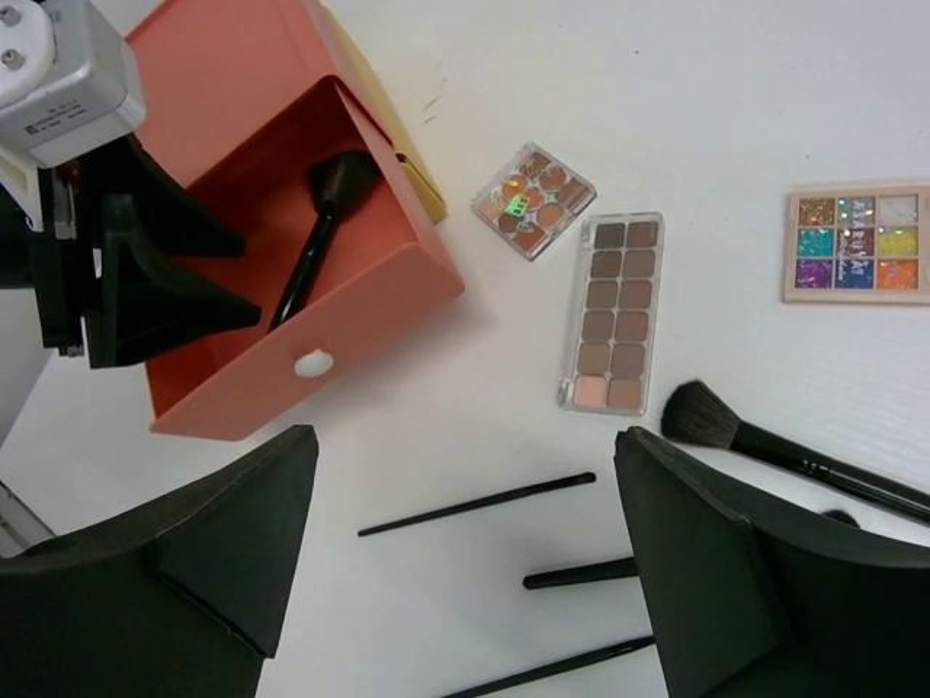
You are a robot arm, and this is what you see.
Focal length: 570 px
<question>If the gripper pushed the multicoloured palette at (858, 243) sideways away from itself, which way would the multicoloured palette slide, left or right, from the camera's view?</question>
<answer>Right</answer>
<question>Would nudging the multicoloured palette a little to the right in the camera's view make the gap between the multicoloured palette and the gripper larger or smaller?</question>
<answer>Larger</answer>
